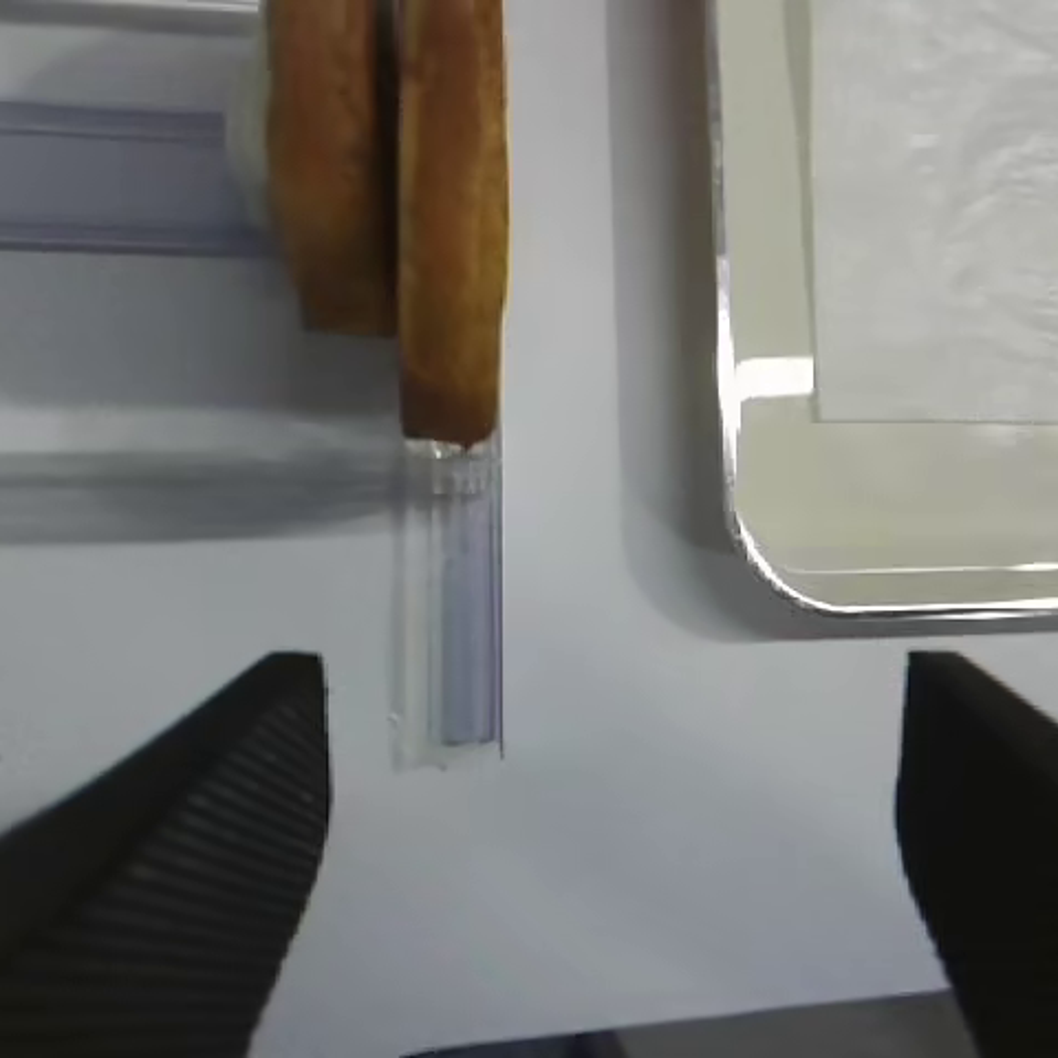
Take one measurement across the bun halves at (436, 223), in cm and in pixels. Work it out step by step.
Real size ≈ 1.8 cm
Opposite edges: (397, 224), (507, 223)
Apparent size = √((507 - 397)² + (224 - 223)²) = 110 px
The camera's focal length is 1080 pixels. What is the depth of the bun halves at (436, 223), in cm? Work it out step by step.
Depth = focal length · real size / apparent size = 1080 · 1.8 / 110 = 17.7 cm
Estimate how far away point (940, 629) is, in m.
0.292
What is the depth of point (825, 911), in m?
0.279
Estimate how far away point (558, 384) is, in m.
0.280
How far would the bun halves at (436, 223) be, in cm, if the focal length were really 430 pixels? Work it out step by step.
Depth = focal length · real size / apparent size = 430 · 1.8 / 110 = 7.0 cm
